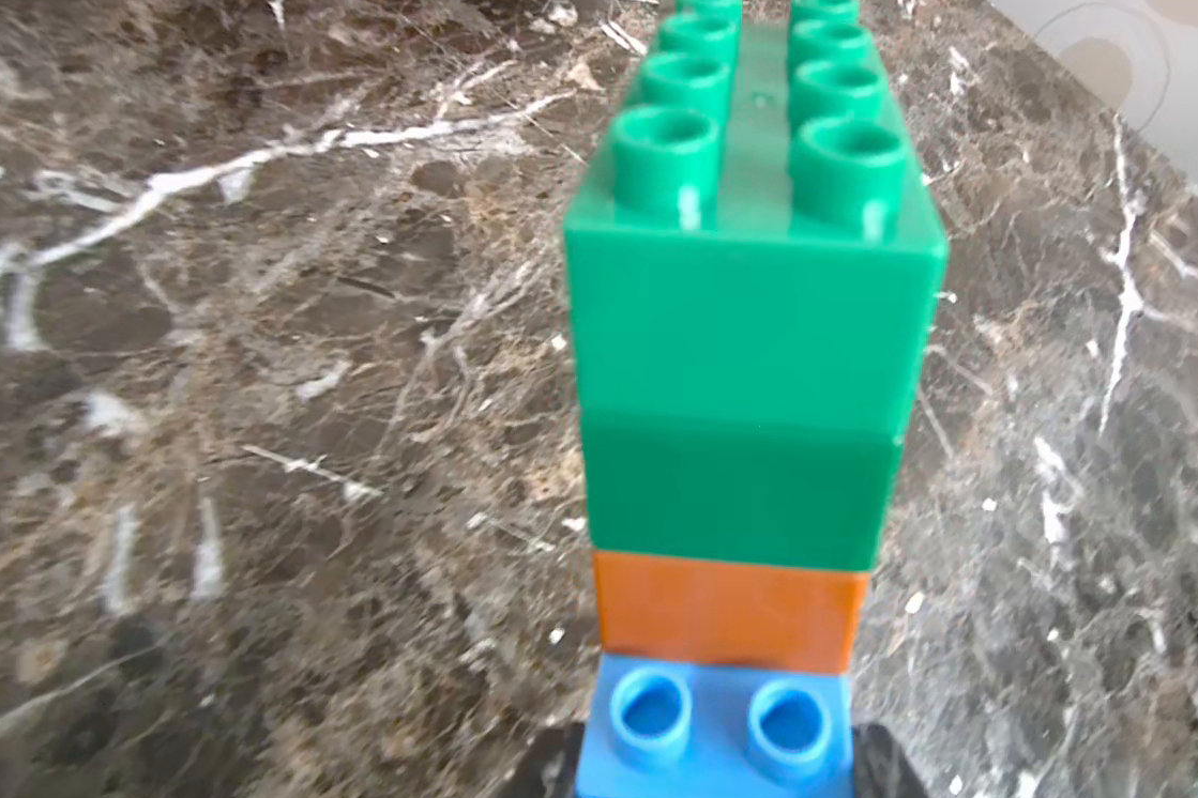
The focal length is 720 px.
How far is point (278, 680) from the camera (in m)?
0.165
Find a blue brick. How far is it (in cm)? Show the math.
Pixel: (699, 796)
Edge pixels: (580, 760), (852, 785)
Size in the image = √((852 − 580)² + (785 − 760)²) = 273 px
Physical size ≈ 3.1 cm
Depth = focal length × physical size / size in the image = 720 × 3.1 / 273 = 8.2 cm
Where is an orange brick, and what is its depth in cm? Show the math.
Pixel: (678, 609)
Edge pixels: (599, 602), (857, 625)
Size in the image = √((857 − 599)² + (625 − 602)²) = 259 px
Physical size ≈ 3.0 cm
Depth = focal length × physical size / size in the image = 720 × 3.0 / 259 = 8.3 cm
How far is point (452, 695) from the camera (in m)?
0.177
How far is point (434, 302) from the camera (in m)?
0.226
